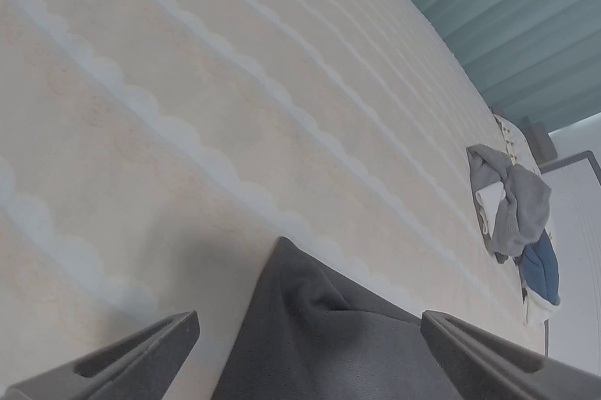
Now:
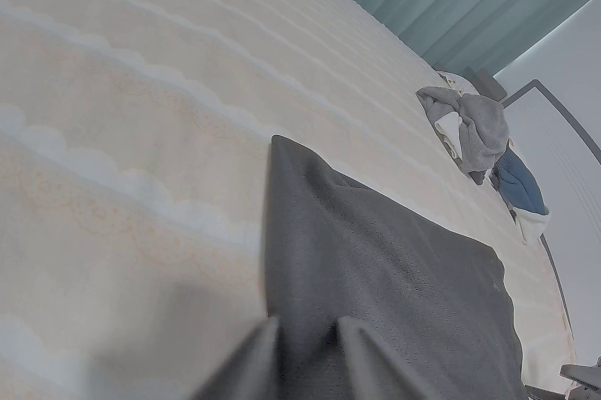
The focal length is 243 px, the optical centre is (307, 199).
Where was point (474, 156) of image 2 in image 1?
[505, 240]
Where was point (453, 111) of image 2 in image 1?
[499, 182]
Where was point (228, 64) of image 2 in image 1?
[260, 118]
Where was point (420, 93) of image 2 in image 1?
[471, 150]
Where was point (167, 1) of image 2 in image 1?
[211, 10]
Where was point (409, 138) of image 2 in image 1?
[443, 215]
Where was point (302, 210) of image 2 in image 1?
[292, 336]
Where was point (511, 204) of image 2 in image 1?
[526, 283]
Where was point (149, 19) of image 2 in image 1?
[180, 39]
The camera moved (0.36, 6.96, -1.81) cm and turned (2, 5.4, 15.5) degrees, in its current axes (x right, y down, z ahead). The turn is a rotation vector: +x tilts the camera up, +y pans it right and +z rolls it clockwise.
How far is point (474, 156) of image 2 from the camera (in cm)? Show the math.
Match in image 1: (505, 240)
Lens distortion: too large to triangulate
Estimated depth ~ 36.9 cm
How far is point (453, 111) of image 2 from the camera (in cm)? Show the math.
Match in image 1: (499, 182)
Lens distortion: too large to triangulate
Estimated depth ~ 43.0 cm
